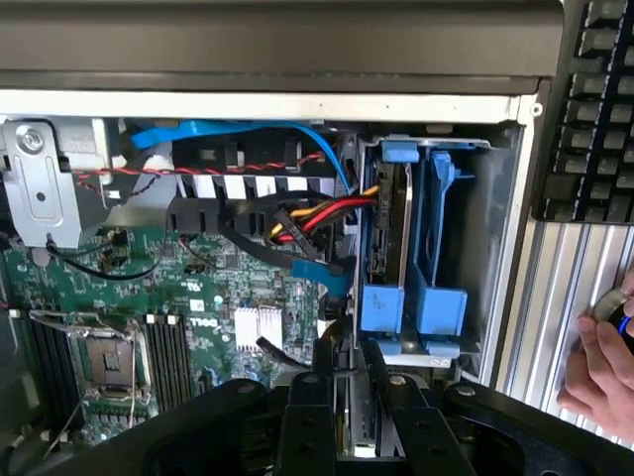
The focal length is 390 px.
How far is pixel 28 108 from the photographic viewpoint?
17.8 centimetres

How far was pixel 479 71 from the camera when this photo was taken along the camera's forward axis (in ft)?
0.518

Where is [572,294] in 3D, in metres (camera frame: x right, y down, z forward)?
(0.246, 0.050, 0.372)

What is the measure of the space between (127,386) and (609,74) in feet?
1.680

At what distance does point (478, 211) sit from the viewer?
228 millimetres

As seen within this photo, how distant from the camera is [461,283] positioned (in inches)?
9.59

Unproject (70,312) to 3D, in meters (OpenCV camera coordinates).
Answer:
(-0.247, 0.071, 0.388)

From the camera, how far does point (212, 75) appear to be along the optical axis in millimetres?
166

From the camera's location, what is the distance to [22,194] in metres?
0.265

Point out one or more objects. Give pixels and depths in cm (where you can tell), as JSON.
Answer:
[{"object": "drive", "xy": [393, 228], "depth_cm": 20.1}, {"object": "disk", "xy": [363, 407]}]

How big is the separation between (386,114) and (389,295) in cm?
9.2

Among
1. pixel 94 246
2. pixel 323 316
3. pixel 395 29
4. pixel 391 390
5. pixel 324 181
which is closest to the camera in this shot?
pixel 391 390

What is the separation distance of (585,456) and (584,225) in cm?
34.0

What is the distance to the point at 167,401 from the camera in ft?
1.348

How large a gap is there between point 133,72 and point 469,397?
7.04 inches

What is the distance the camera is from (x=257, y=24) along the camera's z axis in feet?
0.523

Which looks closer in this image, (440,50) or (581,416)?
(440,50)

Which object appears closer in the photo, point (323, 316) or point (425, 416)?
point (425, 416)
